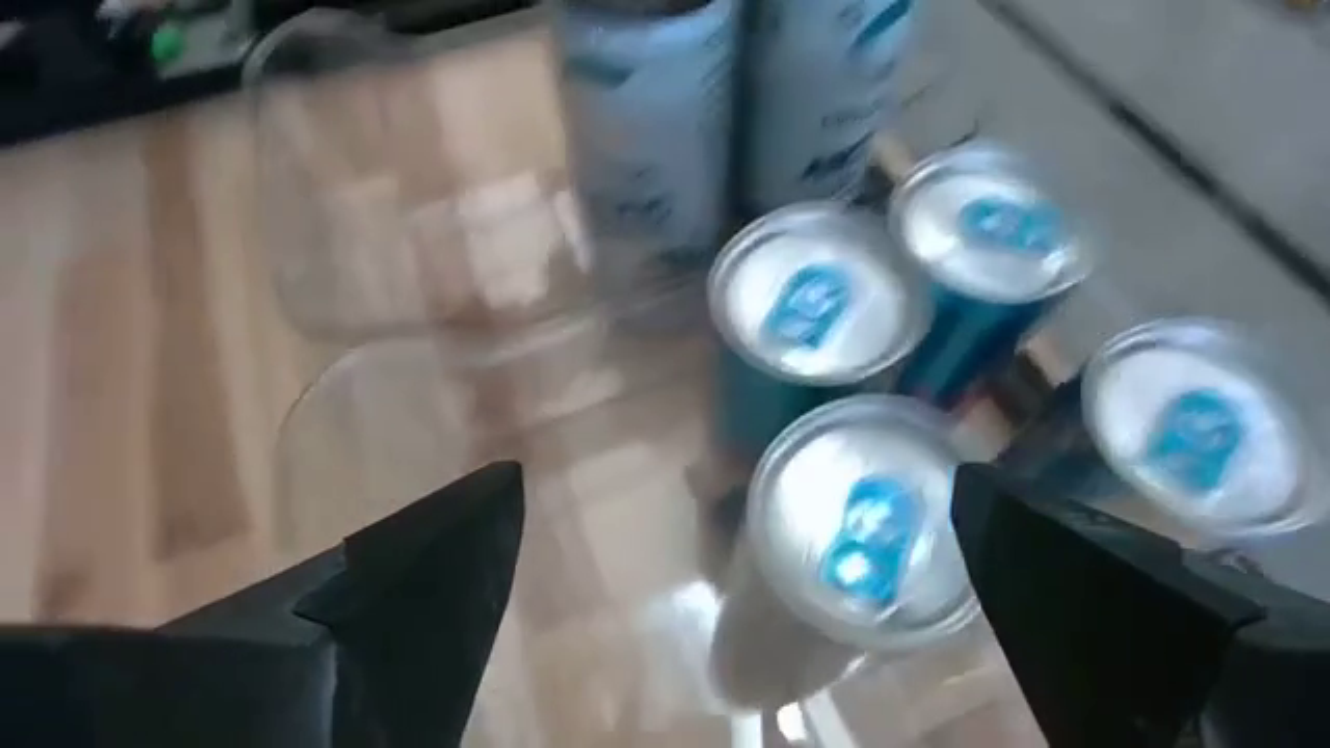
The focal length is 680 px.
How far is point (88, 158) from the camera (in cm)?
39.3
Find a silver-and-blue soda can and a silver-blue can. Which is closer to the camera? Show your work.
Silver-and-blue soda can: pixel (986, 231), depth ~ 17.5 cm
Silver-blue can: pixel (645, 50), depth ~ 20.3 cm
Comparison: 17.5 < 20.3
Closer to the camera: silver-and-blue soda can
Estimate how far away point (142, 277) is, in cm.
34.9
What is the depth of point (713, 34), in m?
0.202
